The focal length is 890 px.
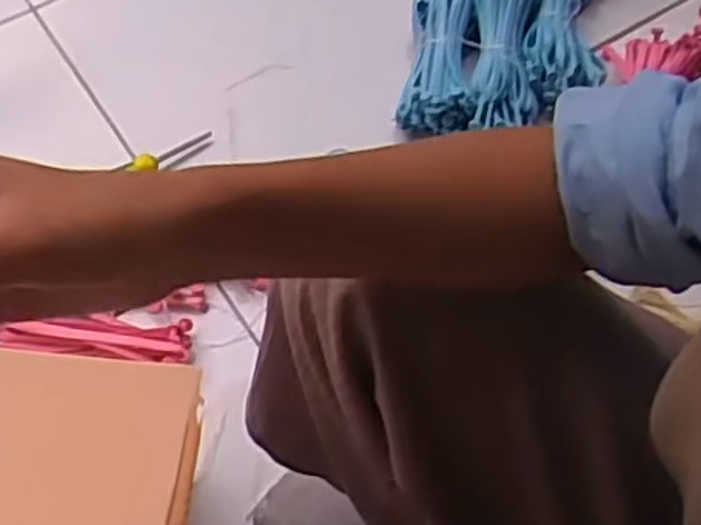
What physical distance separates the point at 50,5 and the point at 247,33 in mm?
250

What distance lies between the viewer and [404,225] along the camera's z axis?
343mm

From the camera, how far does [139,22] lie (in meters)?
1.050

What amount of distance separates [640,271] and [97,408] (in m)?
0.300

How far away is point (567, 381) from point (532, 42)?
53.2 centimetres

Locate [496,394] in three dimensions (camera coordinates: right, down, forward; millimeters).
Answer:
(72, 66, 449)

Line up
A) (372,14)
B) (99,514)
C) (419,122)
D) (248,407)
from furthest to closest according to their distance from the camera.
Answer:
1. (372,14)
2. (419,122)
3. (248,407)
4. (99,514)

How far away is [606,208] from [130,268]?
0.195 meters

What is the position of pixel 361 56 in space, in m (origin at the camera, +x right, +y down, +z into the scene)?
(0.014, -0.275, 1.182)

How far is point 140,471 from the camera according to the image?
486 mm

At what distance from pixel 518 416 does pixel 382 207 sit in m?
0.169

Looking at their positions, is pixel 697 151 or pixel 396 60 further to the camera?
pixel 396 60

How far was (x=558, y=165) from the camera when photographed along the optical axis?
37.8 cm

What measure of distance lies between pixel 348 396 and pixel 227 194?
0.513 feet

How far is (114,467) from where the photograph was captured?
0.489 meters

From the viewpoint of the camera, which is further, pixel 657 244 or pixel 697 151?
pixel 657 244

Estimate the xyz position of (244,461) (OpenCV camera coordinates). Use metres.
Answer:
(-0.088, 0.164, 0.739)

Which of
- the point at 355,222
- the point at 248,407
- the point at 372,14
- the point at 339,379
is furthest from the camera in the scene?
the point at 372,14

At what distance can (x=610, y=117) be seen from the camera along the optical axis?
36.9cm

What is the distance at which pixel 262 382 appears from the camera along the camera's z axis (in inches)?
22.74

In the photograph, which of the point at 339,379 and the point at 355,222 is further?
the point at 339,379

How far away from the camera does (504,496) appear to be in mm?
463

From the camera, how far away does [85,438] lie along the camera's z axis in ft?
1.626
